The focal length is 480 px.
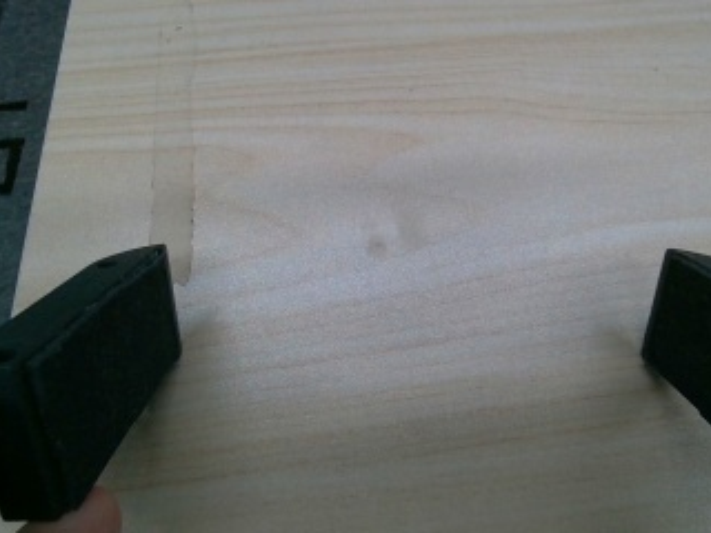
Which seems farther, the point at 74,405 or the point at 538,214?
the point at 538,214

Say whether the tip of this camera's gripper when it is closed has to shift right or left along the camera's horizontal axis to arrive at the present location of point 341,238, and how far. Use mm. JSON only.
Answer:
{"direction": "left", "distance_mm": 18}

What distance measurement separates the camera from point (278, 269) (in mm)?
105

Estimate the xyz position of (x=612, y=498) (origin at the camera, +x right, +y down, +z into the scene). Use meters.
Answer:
(0.047, 0.042, 0.085)

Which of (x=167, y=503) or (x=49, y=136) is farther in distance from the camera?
(x=49, y=136)

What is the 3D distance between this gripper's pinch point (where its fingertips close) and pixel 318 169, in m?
0.034

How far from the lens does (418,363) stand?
3.77 inches

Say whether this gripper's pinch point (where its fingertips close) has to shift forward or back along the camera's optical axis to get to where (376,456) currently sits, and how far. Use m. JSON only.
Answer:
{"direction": "back", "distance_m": 0.022}

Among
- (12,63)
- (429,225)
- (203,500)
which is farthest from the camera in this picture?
(12,63)

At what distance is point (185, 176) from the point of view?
11.5cm

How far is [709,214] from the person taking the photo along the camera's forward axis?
0.350 feet

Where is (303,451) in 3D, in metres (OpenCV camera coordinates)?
(-0.010, 0.034, 0.090)

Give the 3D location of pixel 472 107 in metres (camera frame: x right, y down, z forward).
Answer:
(0.030, -0.040, 0.121)

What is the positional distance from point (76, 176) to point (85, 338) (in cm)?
6.7

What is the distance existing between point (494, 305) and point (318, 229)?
4.1 centimetres

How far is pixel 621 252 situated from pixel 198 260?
9.3 cm

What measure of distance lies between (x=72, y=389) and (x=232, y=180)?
2.50 inches

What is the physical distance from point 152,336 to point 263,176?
4.9 cm

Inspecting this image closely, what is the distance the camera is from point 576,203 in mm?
109

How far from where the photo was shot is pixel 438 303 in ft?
0.330

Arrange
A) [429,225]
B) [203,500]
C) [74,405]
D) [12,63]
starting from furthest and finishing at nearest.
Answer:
1. [12,63]
2. [429,225]
3. [203,500]
4. [74,405]

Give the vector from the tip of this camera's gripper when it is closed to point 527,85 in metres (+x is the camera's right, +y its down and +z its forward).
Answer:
(0.030, -0.049, 0.012)

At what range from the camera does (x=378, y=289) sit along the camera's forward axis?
4.02 inches

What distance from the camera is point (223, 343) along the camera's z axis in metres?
0.099

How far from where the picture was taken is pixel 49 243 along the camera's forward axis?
109mm

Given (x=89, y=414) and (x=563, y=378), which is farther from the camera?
(x=563, y=378)
